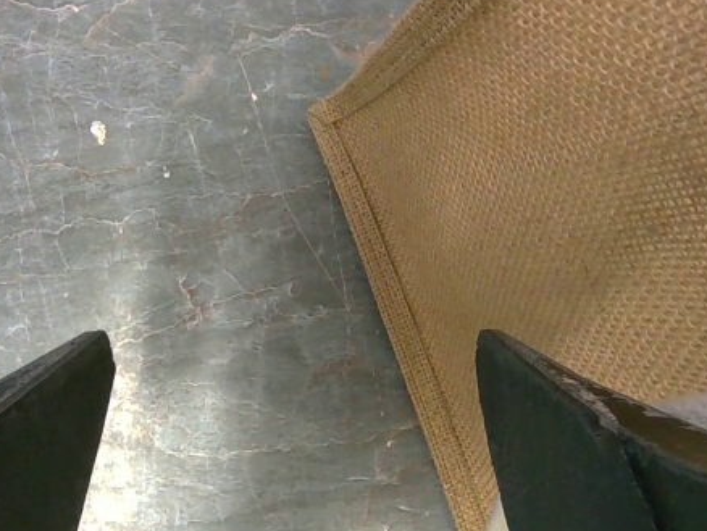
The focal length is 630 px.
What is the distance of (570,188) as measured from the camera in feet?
0.493

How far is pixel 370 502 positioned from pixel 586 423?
0.213m

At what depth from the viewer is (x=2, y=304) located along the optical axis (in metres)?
0.256

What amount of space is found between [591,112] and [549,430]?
0.213ft

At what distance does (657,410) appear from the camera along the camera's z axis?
0.099 m

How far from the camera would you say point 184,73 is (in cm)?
27.9

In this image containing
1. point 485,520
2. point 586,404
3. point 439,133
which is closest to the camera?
point 586,404

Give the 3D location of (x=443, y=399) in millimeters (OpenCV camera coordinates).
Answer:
(40, 60, 289)

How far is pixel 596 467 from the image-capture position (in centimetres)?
9.2

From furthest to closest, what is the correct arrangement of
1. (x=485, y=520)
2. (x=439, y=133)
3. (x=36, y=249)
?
(x=485, y=520) > (x=36, y=249) > (x=439, y=133)

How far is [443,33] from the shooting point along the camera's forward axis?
15.8 cm

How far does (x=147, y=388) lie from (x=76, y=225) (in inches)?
3.06

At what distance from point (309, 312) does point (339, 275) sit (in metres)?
0.022

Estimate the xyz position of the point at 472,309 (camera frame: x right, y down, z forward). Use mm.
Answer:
(42, 16, 231)

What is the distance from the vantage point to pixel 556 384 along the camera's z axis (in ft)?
0.358

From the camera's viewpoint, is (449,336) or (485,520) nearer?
(449,336)

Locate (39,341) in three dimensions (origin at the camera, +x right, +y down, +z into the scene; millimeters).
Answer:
(-135, 33, 259)

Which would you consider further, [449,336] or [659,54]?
[449,336]

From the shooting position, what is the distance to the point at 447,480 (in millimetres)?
292

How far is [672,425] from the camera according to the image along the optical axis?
0.094 metres

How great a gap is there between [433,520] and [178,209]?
0.184m

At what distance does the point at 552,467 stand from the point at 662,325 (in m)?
0.051

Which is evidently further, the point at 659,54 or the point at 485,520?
the point at 485,520
